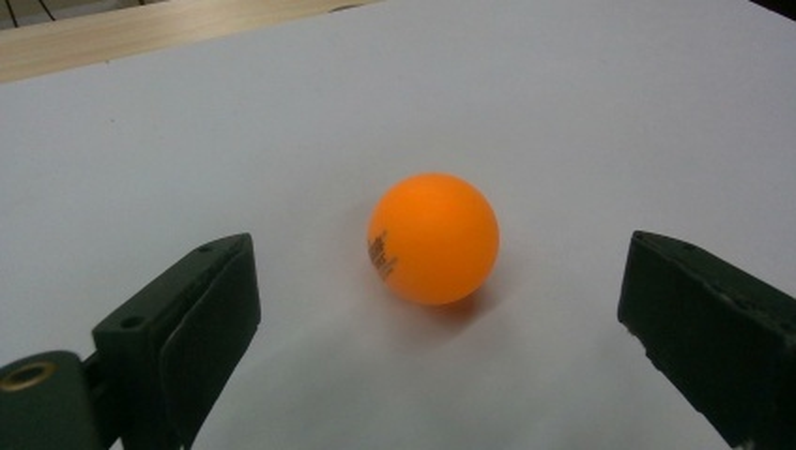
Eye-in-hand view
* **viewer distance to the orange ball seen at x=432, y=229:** 11.1 centimeters
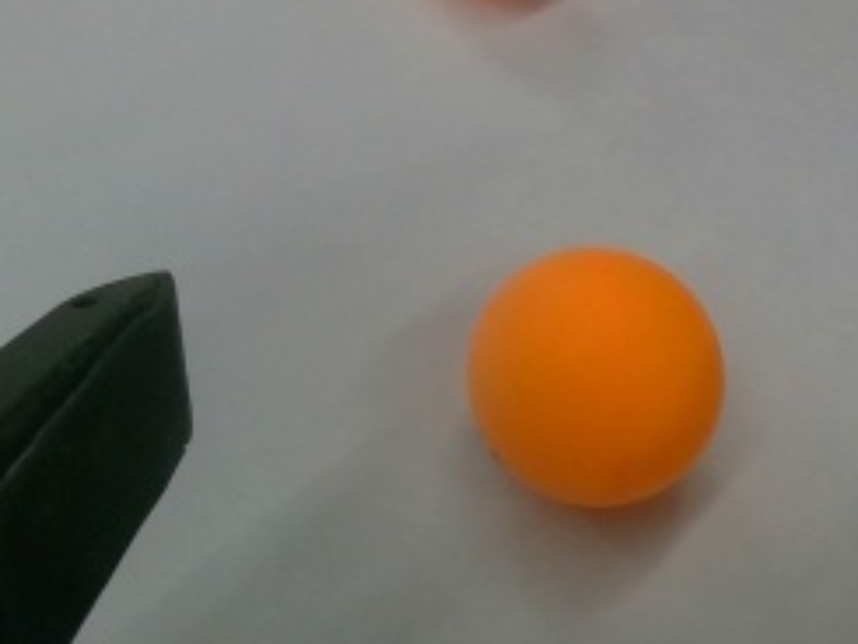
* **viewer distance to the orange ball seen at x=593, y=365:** 10.5 centimeters
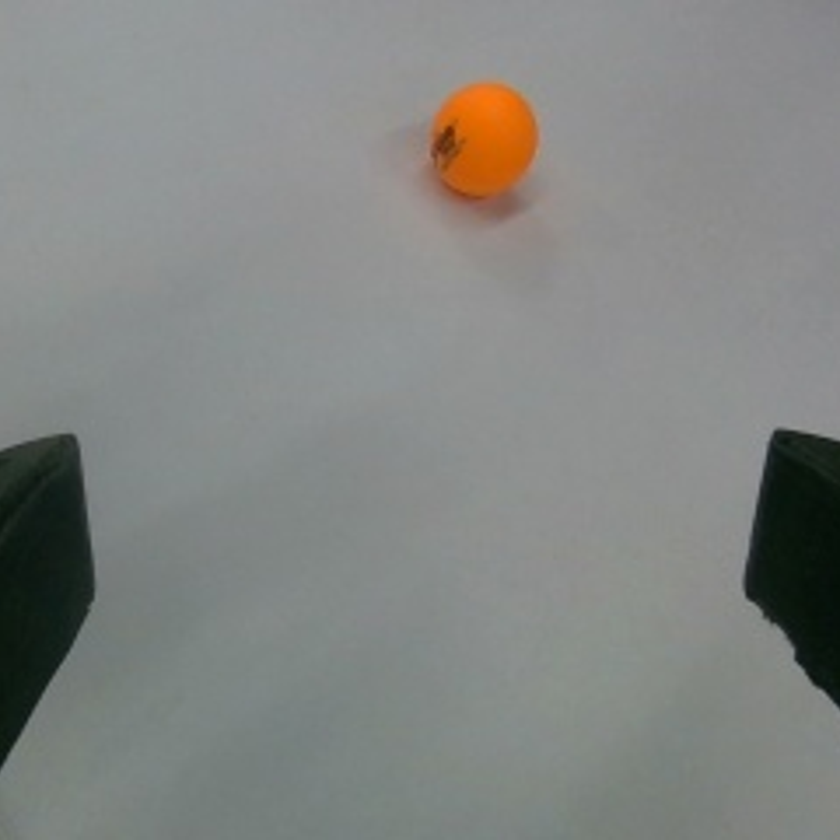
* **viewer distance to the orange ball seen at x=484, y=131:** 26.9 centimeters
